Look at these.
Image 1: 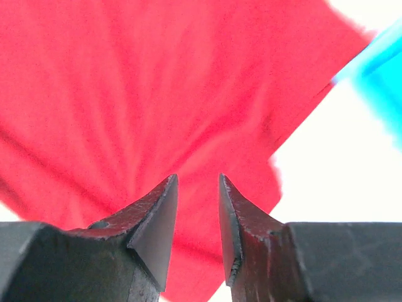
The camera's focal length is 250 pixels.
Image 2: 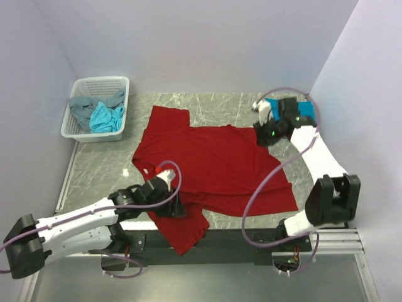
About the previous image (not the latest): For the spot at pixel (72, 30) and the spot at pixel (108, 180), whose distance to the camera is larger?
the spot at pixel (108, 180)
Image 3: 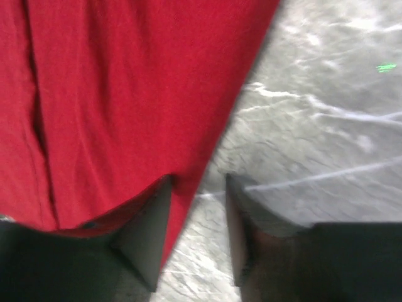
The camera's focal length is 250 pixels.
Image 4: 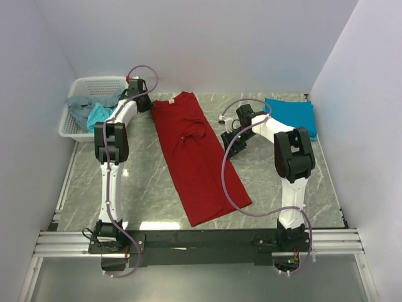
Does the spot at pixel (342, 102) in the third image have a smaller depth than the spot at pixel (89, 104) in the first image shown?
yes
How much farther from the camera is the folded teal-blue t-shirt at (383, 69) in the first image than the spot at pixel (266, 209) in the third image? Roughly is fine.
16cm
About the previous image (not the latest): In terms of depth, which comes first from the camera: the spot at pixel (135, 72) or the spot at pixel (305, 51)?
the spot at pixel (305, 51)
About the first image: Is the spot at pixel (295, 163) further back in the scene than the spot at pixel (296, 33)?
yes
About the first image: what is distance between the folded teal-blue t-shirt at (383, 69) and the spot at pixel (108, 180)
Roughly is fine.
approx. 33cm
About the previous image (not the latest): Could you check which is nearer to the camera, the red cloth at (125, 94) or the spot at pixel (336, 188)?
the spot at pixel (336, 188)
